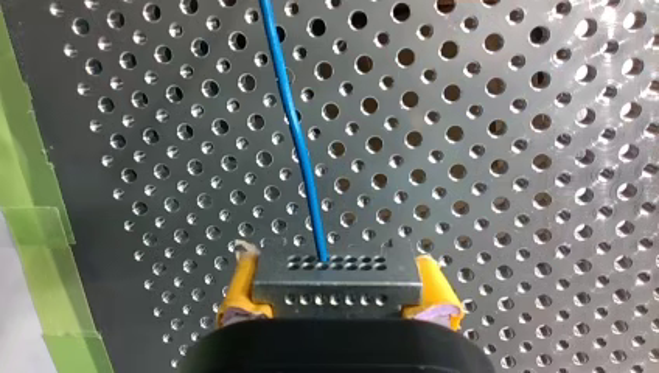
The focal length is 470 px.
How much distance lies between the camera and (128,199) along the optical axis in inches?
10.72

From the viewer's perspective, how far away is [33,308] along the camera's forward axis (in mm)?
312

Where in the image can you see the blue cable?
(291, 117)

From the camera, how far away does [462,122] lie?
232mm

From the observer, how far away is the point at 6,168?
27.6 cm

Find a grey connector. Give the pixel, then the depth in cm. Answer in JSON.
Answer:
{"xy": [334, 282], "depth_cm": 11.2}

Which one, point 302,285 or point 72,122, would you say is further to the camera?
point 72,122

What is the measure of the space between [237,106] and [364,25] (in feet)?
0.253

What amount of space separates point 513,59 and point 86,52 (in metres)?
0.215

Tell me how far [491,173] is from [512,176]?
1.0cm

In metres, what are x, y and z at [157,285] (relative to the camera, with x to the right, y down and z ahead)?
(-0.108, 0.053, 0.292)

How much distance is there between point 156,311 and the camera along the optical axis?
0.988 ft

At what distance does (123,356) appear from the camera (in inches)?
12.46

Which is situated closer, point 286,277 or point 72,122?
point 286,277

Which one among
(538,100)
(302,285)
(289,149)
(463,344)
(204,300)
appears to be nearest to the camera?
(463,344)

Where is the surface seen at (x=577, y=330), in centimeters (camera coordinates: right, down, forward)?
(13.9, 7.4, 26.7)

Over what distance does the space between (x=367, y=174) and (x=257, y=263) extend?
0.449 feet

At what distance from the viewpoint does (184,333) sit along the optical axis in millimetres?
302

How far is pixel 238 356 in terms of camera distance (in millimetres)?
80
